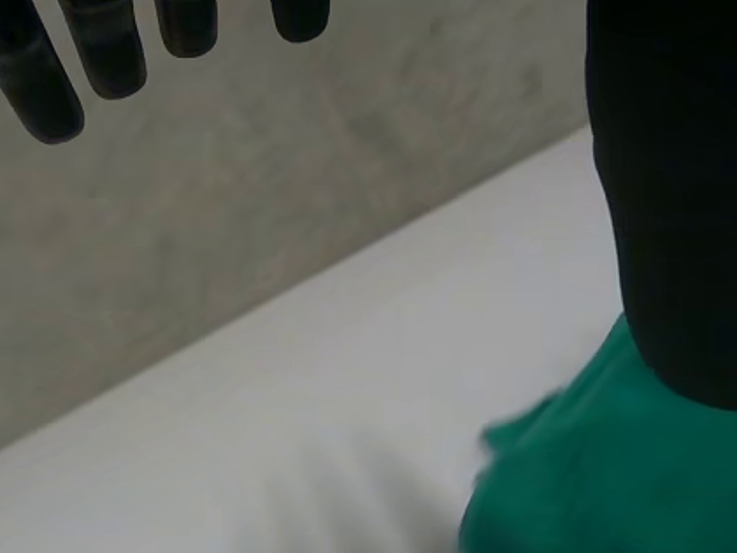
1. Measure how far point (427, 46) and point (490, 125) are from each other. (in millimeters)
about 107 millimeters
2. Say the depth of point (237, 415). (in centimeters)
about 50.0 centimeters
